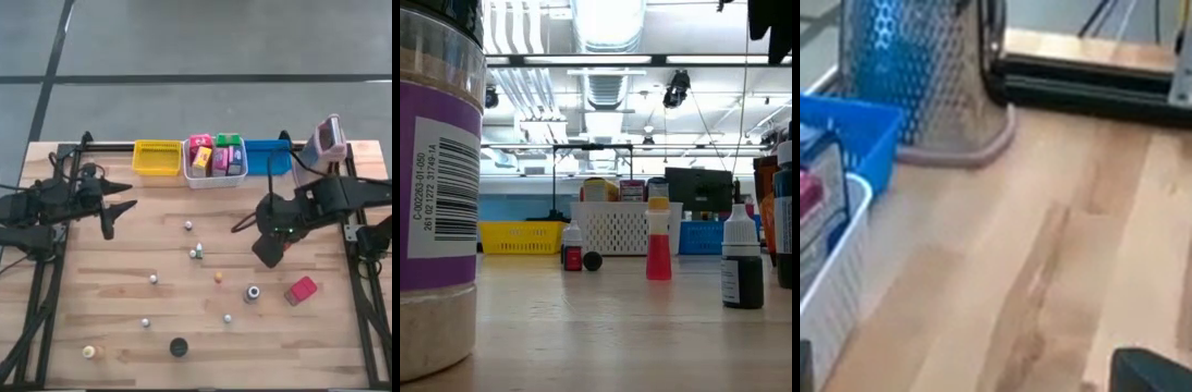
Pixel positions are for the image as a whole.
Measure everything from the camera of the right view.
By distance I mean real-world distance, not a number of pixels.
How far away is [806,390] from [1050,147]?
0.604 metres

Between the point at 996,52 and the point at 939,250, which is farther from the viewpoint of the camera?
the point at 996,52

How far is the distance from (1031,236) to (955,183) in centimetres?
8.8

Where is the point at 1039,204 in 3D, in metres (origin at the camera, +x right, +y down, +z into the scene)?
(0.030, 0.006, 0.623)

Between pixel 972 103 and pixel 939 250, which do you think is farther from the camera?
pixel 972 103

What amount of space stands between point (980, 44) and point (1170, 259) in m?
0.221

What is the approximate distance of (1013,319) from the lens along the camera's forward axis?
0.509m

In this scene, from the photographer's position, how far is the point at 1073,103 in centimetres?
74.5

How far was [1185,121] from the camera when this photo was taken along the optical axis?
72.6 cm

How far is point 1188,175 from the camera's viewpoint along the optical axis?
26.16 inches

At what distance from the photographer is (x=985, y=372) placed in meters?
0.468

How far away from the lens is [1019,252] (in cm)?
56.8

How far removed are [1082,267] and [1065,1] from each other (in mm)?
2980

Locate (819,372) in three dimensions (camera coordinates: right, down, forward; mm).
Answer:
(-94, 94, 430)

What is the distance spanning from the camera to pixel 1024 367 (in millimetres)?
474

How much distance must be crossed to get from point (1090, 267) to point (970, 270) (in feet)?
0.259

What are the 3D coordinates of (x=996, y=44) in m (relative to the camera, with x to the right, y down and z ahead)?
(-0.002, -0.119, 0.671)

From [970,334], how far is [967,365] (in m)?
0.026

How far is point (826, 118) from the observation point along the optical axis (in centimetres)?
62.9

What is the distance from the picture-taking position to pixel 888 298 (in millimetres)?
520
